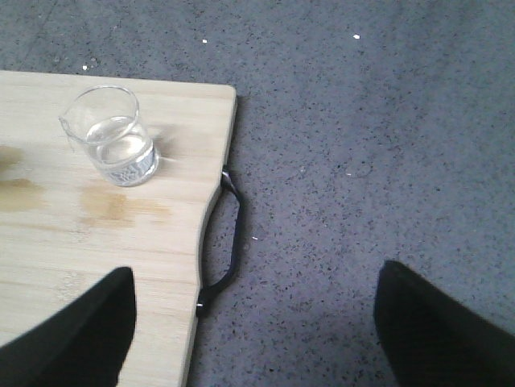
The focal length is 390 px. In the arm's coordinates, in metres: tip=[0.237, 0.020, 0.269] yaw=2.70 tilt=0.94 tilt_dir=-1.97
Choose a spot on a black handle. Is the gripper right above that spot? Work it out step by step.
Black handle: pixel (208, 293)
Spot straight below the gripper: (280, 371)
Gap right in the image ≈ -0.045 m
Gap up in the image ≈ 0.045 m
Image right, in the arm's axes = (cos(yaw), sin(yaw)) = (cos(2.70), sin(2.70)) = (-0.904, 0.427)
Image up, in the arm's axes = (-sin(yaw), cos(yaw)) = (-0.427, -0.904)
Move = gap right × image right + gap up × image up = -0.045 × (-0.904, 0.427) + 0.045 × (-0.427, -0.904) = (0.021, -0.060) m
Goal = tip + move = (0.237, 0.020) + (0.021, -0.060) = (0.258, -0.040) m
Distance to move = √(0.021² + (-0.060)²) = 0.064 m
Lined up (within 0.02 m)? 0.064 ≥ 0.02, so no
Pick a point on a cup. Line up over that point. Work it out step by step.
Cup: pixel (111, 141)
Spot straight below the gripper: (280, 371)
Gap right in the image ≈ -0.098 m
Gap up in the image ≈ 0.128 m
Image right, in the arm's axes = (cos(yaw), sin(yaw)) = (cos(2.70), sin(2.70)) = (-0.904, 0.427)
Image up, in the arm's axes = (-sin(yaw), cos(yaw)) = (-0.427, -0.904)
Move = gap right × image right + gap up × image up = -0.098 × (-0.904, 0.427) + 0.128 × (-0.427, -0.904) = (0.034, -0.158) m
Goal = tip + move = (0.237, 0.020) + (0.034, -0.158) = (0.271, -0.138) m
Distance to move = √(0.034² + (-0.158)²) = 0.162 m
Lined up already (within 0.02 m)? 0.162 ≥ 0.02, so no
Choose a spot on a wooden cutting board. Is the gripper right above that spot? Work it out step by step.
Wooden cutting board: pixel (72, 226)
Spot straight below the gripper: (280, 371)
Gap right in the image ≈ -0.141 m
Gap up in the image ≈ 0.097 m
Image right, in the arm's axes = (cos(yaw), sin(yaw)) = (cos(2.70), sin(2.70)) = (-0.904, 0.427)
Image up, in the arm's axes = (-sin(yaw), cos(yaw)) = (-0.427, -0.904)
Move = gap right × image right + gap up × image up = -0.141 × (-0.904, 0.427) + 0.097 × (-0.427, -0.904) = (0.086, -0.148) m
Goal = tip + move = (0.237, 0.020) + (0.086, -0.148) = (0.323, -0.128) m
Distance to move = √(0.086² + (-0.148)²) = 0.171 m
Lined up (within 0.02 m)? 0.171 ≥ 0.02, so no
